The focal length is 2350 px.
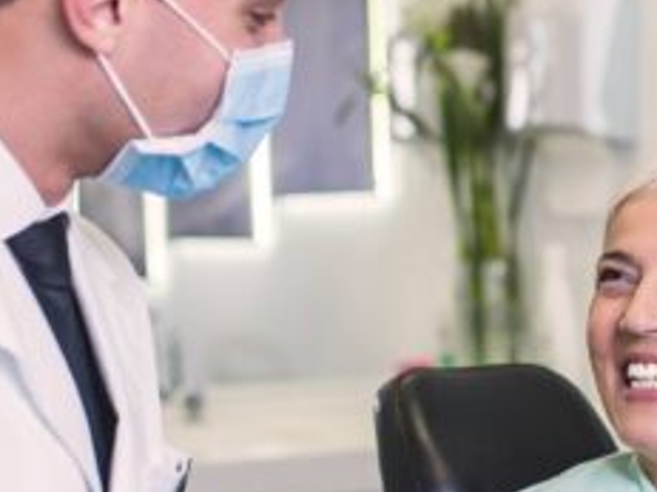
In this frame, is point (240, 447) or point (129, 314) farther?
point (240, 447)

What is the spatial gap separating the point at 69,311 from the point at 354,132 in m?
2.34

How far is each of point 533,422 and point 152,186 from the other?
30.1 inches

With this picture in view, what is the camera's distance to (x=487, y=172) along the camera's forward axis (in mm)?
3985

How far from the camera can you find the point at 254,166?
374cm

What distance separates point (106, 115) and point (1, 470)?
22 centimetres

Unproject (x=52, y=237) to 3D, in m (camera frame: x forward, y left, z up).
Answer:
(1.54, 0.18, 0.01)

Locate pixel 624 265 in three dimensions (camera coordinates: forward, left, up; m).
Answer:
(2.03, -0.26, -0.02)

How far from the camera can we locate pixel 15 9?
54.2 inches

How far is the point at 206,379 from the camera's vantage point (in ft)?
12.1

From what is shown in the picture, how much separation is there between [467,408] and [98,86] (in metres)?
0.85

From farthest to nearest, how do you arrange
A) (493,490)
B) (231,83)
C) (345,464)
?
(345,464) > (493,490) > (231,83)

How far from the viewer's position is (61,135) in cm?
142

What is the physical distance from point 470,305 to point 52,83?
2.61 meters

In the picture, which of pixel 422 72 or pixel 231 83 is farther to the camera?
pixel 422 72

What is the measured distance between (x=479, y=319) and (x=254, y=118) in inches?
96.7

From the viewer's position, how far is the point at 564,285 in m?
3.93

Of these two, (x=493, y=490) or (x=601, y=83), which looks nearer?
(x=493, y=490)

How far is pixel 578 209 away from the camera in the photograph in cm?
398

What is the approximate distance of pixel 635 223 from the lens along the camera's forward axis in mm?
2036

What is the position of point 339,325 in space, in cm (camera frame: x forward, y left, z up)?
(383, -2, -13)

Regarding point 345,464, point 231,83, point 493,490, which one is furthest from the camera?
point 345,464

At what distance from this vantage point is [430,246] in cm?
396
